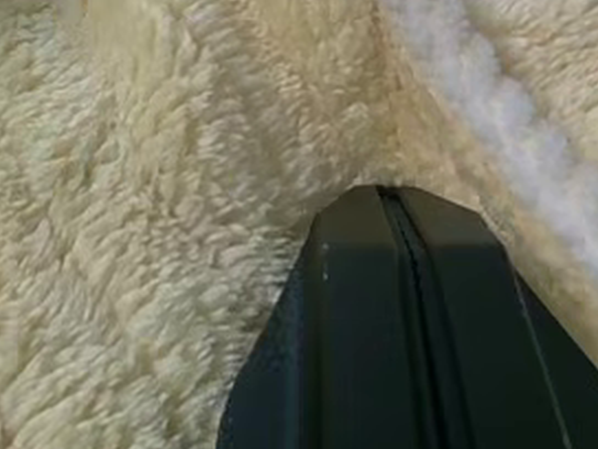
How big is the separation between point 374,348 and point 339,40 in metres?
0.043

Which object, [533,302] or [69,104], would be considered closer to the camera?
[533,302]

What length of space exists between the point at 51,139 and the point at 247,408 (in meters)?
0.042

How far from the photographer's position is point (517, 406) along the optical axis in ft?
0.211

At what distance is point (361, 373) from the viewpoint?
0.217ft

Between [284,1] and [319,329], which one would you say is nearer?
[319,329]

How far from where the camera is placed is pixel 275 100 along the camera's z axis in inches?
3.70

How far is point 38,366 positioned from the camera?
0.080 metres

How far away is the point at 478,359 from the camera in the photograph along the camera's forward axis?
6.7cm

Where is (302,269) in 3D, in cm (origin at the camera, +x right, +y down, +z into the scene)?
(0.0, 0.4, 7.2)

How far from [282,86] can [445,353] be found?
0.039 metres

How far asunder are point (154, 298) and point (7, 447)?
1.8 centimetres

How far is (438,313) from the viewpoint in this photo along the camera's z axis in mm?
70

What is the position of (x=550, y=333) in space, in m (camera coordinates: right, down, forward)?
(0.019, 0.008, 0.068)

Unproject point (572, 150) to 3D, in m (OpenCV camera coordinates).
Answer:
(0.029, -0.008, 0.091)

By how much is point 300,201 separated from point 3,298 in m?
0.031

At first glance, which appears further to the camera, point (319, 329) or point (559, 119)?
point (559, 119)

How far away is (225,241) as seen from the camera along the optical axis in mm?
86

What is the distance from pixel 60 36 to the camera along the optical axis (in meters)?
0.102

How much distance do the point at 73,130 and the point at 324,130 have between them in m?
0.027

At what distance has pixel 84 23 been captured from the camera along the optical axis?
10.2 centimetres
